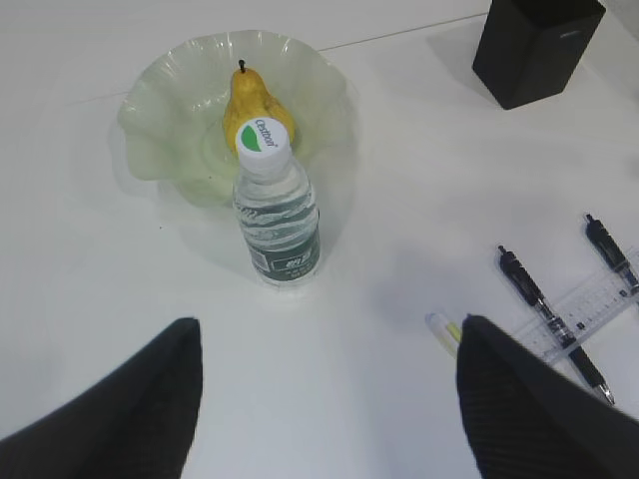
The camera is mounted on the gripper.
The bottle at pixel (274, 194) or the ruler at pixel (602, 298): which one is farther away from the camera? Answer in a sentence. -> In terms of distance to the camera, between the bottle at pixel (274, 194) and the ruler at pixel (602, 298) the larger belongs to the ruler.
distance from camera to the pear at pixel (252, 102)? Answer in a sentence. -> The distance between the lens and the pear at pixel (252, 102) is 44.3 cm.
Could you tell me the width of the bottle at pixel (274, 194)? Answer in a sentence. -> The physical width of the bottle at pixel (274, 194) comes out to 5.5 cm.
